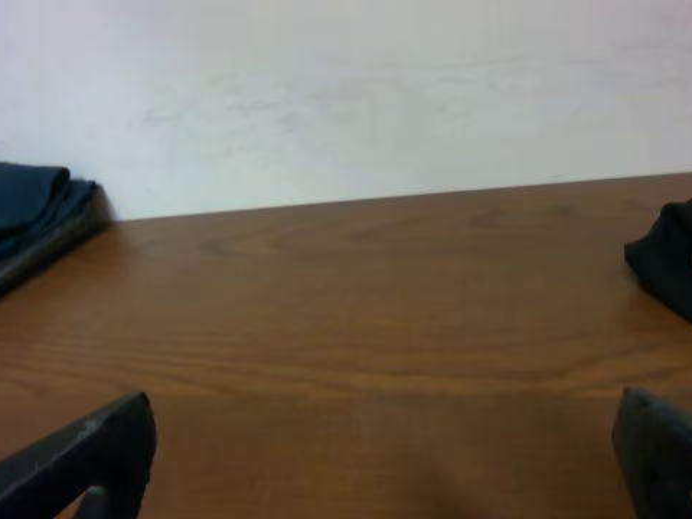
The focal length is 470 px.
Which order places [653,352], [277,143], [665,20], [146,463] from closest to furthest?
[146,463], [653,352], [665,20], [277,143]

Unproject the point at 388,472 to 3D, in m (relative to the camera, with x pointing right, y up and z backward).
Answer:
(0.026, -0.127, -0.278)

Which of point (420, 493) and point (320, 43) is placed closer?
point (420, 493)

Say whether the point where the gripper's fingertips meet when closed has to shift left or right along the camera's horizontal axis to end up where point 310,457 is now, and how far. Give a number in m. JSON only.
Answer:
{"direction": "left", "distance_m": 0.029}

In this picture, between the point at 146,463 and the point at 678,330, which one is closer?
the point at 146,463

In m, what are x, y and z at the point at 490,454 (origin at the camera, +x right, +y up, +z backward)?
(0.087, -0.116, -0.272)

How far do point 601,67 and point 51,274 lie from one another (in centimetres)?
69.7

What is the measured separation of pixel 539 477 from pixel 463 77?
0.411m

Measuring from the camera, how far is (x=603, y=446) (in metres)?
0.261

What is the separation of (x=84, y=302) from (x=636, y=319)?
54.6cm

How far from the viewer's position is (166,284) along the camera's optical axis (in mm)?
532

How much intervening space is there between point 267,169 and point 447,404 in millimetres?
414

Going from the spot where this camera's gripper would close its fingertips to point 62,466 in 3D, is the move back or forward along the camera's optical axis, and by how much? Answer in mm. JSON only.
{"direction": "back", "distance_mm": 20}

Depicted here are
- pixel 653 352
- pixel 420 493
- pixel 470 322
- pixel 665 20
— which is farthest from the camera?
pixel 665 20

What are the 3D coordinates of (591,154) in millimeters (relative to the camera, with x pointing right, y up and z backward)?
(293, 124, -533)

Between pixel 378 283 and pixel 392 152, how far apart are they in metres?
0.196

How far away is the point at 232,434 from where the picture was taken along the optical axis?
1.075ft

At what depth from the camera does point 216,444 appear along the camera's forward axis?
1.060ft

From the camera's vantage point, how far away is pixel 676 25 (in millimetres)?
448

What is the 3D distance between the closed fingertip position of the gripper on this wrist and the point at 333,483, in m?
0.210

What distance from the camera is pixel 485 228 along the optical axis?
1.668 feet

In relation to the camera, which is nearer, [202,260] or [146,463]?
[146,463]

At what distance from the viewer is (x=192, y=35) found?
550mm

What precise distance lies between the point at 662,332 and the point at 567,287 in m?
0.084

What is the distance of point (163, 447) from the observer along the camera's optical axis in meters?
0.330

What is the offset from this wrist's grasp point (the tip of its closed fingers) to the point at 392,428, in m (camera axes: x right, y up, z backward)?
(0.024, -0.076, -0.210)

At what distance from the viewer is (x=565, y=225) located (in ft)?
1.584
